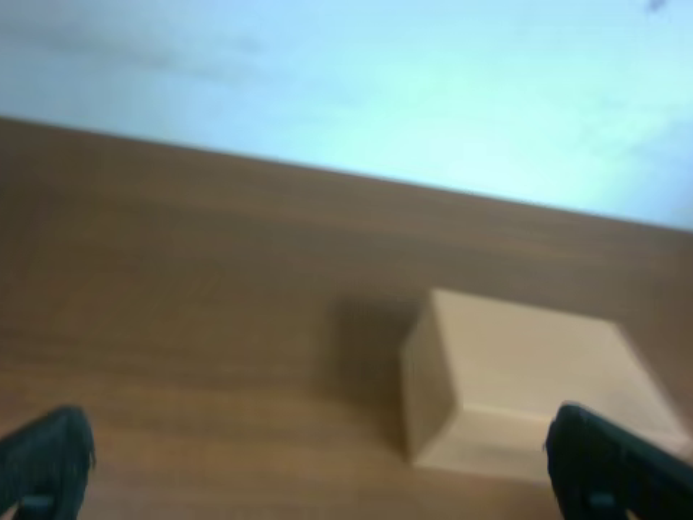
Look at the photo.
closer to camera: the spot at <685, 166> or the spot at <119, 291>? the spot at <119, 291>
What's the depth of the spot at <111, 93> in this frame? 67.5 centimetres
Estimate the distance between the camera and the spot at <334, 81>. 68.9 centimetres
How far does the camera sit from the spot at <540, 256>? 72.8 centimetres
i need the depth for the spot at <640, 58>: 69.3 centimetres
